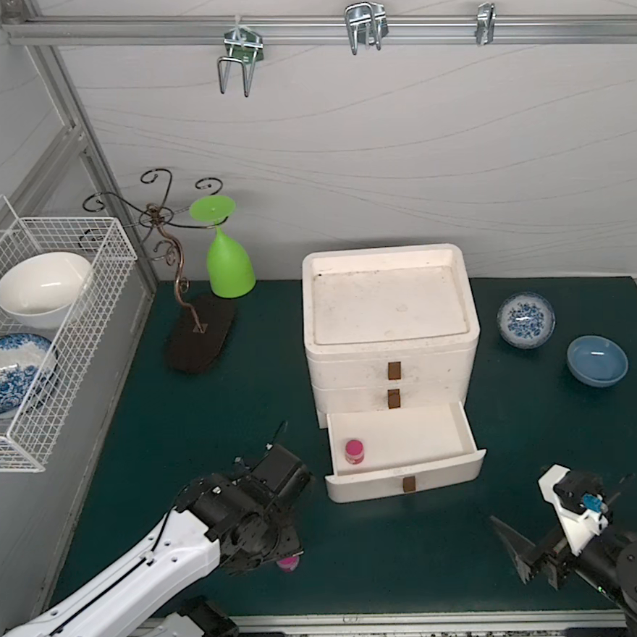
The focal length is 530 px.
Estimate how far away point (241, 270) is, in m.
0.947
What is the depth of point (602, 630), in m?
0.772
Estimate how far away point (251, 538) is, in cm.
57.1
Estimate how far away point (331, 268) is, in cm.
91.1
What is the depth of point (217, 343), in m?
1.101
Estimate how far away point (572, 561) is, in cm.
57.9
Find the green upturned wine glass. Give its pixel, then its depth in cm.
(229, 273), 94.5 cm
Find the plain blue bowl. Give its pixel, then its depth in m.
(599, 361), 1.076 m
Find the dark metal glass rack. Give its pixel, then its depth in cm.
(191, 346), 110.1 cm
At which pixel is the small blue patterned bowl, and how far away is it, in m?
(527, 321), 1.143 m
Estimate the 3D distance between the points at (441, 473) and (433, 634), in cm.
23.4
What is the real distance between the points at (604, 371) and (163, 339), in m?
0.914
